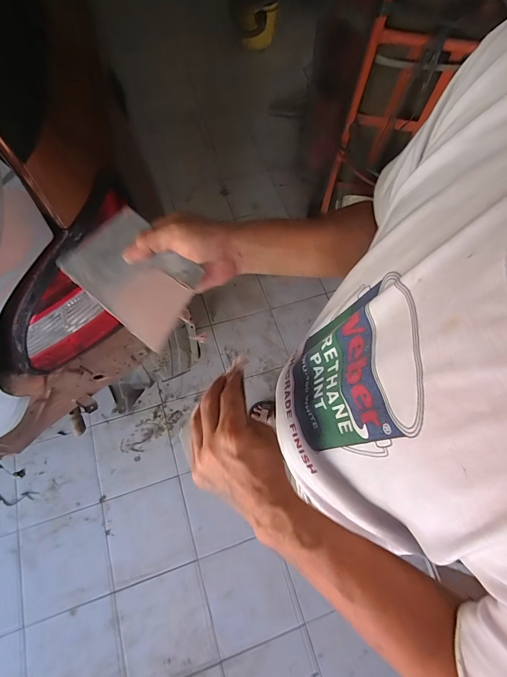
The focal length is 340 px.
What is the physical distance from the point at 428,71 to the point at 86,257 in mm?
1273

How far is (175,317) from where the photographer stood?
35.9cm

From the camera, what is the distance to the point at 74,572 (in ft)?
3.879

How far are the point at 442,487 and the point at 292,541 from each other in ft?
0.538

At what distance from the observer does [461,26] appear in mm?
1014

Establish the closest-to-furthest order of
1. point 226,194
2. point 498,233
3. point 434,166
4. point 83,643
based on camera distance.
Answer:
point 498,233
point 434,166
point 83,643
point 226,194

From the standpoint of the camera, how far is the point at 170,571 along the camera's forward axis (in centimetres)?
120.1

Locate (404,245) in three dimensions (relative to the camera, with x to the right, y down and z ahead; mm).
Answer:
(122, -76, 275)

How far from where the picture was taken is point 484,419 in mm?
190

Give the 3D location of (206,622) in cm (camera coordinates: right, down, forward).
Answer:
(-16.0, 96.3, 115.0)

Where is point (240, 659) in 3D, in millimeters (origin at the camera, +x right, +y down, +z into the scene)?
(-41, 1048, 1109)

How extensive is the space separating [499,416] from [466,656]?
21.0 cm

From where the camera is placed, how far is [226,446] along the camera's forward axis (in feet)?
1.069

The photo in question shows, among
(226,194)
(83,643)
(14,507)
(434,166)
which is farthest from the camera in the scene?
(226,194)

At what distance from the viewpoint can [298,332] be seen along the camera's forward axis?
1607mm

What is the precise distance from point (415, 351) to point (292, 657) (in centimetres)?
135.5

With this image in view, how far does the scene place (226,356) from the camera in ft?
5.007

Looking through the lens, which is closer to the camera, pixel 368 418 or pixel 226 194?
pixel 368 418

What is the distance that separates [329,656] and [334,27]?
7.309 feet

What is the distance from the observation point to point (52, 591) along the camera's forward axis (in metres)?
1.159

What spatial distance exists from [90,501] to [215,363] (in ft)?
2.327

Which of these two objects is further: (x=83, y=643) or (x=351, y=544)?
(x=83, y=643)
